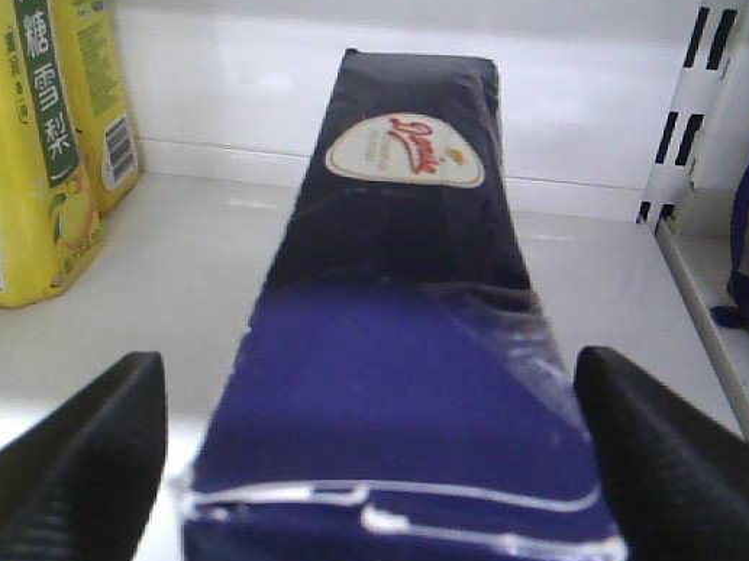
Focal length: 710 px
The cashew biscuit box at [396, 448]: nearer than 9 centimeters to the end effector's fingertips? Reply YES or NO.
YES
